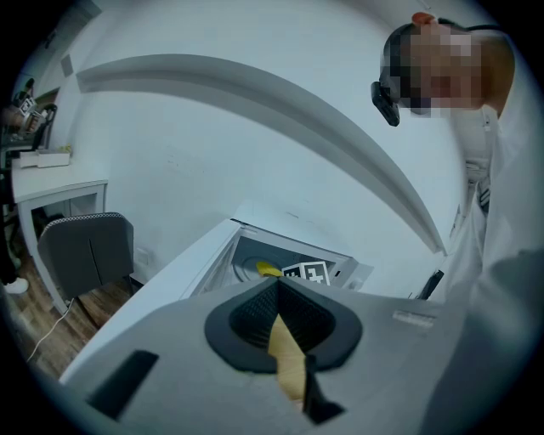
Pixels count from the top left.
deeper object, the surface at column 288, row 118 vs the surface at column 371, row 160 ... The surface at column 371, row 160
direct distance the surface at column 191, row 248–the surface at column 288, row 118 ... 67 cm
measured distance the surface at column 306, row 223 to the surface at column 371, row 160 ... 56 cm
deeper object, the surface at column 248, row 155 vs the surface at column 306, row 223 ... The surface at column 306, row 223
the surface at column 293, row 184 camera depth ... 63 cm
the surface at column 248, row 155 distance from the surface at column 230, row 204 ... 25 cm
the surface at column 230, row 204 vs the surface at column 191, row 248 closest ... The surface at column 191, row 248
